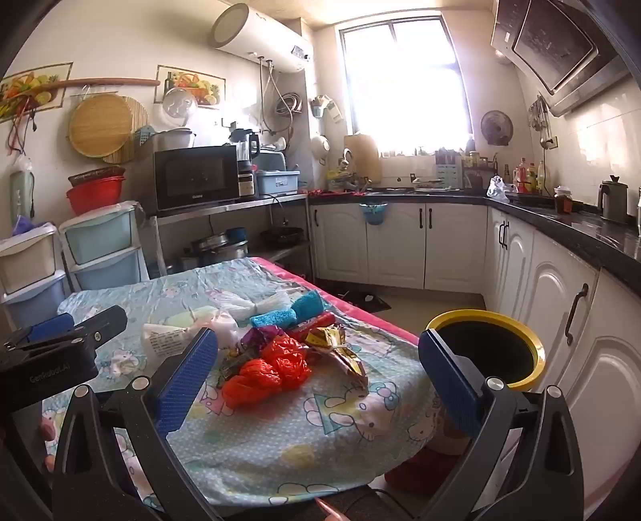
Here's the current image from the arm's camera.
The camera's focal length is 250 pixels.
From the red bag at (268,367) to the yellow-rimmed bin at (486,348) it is 51 cm.
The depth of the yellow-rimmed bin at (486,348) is 46 cm.
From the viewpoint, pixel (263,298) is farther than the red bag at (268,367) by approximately 30 cm.
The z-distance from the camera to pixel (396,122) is 189 cm.
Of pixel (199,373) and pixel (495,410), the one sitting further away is pixel (199,373).
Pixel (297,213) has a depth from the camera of 188 cm.
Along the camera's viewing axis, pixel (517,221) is 70 cm out.
